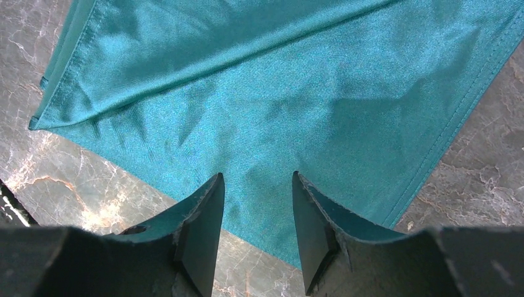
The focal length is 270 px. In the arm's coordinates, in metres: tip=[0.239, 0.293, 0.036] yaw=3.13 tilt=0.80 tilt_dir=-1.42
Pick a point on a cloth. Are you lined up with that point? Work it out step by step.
Cloth: pixel (253, 90)
Going straight down, the gripper lands at: (265, 170)
Error right in the picture ≈ -0.008 m
Error up in the picture ≈ 0.052 m
Picture right, in the arm's axes = (cos(yaw), sin(yaw)) = (cos(3.13), sin(3.13)) = (-1.000, 0.012)
Picture up, in the arm's axes = (-sin(yaw), cos(yaw)) = (-0.012, -1.000)
Move = error right × picture right + error up × picture up = -0.008 × (-1.000, 0.012) + 0.052 × (-0.012, -1.000) = (0.007, -0.052) m
New position = tip + move = (0.239, 0.293) + (0.007, -0.052) = (0.246, 0.241) m
Distance to move = √(0.007² + (-0.052)²) = 0.052 m
Lined up (within 0.02 m)? 0.052 ≥ 0.02, so no
